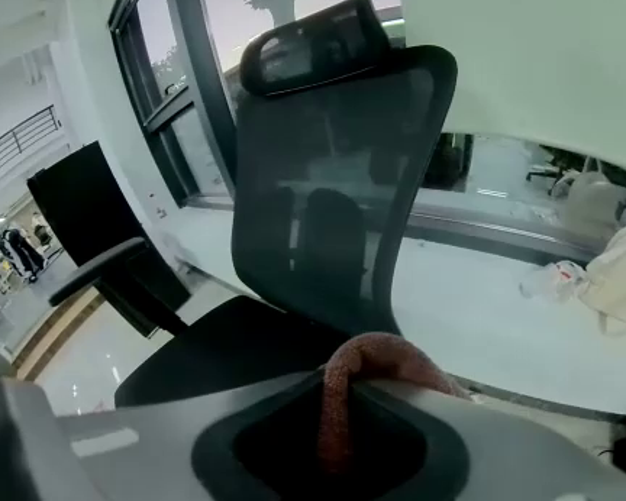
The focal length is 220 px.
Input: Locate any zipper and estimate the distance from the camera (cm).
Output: Not in view.
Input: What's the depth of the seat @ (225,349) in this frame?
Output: 46.3 centimetres.
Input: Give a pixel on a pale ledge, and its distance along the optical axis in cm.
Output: (506,333), 36.9 centimetres
